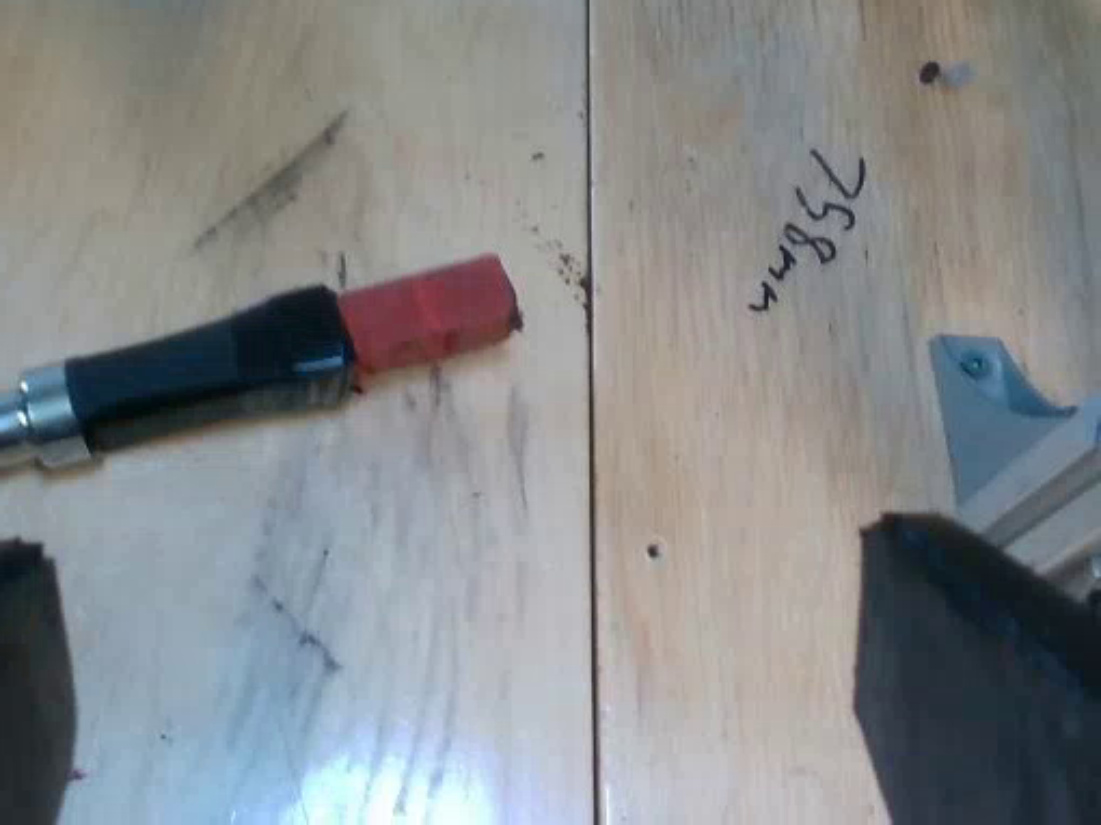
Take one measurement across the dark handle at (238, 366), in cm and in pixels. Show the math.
Actual span ≈ 7.1 cm
Opposite edges: (74, 408), (351, 339)
Apparent span = √((351 − 74)² + (408 − 339)²) = 285 px
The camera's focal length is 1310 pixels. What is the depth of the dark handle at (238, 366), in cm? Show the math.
Depth = focal length × actual span / apparent span = 1310 × 7.1 / 285 = 32.6 cm
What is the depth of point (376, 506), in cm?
34.1
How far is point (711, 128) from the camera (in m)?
0.412
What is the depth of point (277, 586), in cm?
32.8
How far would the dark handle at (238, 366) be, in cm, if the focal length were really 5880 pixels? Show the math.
Depth = focal length × actual span / apparent span = 5880 × 7.1 / 285 = 146.5 cm
